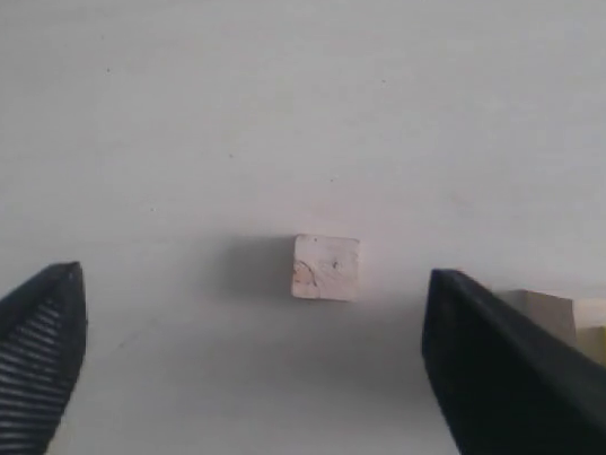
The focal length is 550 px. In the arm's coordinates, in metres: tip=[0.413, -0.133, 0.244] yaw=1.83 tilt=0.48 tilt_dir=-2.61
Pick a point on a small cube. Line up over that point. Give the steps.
Small cube: at (326, 268)
Spot straight below the gripper: (308, 246)
Error right in the image ≈ 0.011 m
Error up in the image ≈ -0.013 m
Image right, in the arm's axes = (cos(yaw), sin(yaw)) = (cos(1.83), sin(1.83)) = (-0.256, 0.967)
Image up, in the arm's axes = (-sin(yaw), cos(yaw)) = (-0.967, -0.256)
Move = error right × image right + error up × image up = 0.011 × (-0.256, 0.967) + (-0.013) × (-0.967, -0.256) = (0.010, 0.014) m
Target = tip + move = (0.413, -0.133) + (0.010, 0.014) = (0.423, -0.119) m
Length of the move = √(0.010² + 0.014²) = 0.017 m
Lined up before the move (within 0.02 m)? 0.017 < 0.02, so yes
